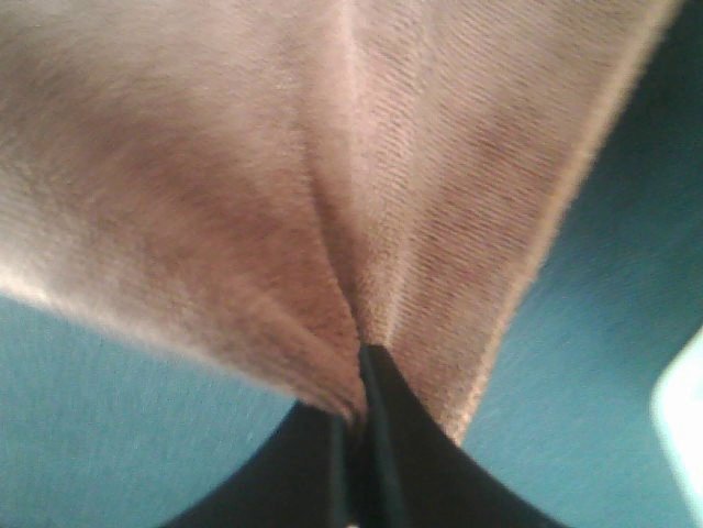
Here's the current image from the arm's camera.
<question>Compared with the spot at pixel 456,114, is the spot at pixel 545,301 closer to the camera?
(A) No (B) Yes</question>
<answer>A</answer>
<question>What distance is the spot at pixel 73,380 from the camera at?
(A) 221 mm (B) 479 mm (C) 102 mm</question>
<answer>A</answer>
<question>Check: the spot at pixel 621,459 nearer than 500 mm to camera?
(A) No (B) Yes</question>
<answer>B</answer>
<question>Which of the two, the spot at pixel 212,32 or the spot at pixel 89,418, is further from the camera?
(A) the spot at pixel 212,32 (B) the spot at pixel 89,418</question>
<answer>B</answer>
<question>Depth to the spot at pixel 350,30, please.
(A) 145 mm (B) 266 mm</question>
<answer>A</answer>
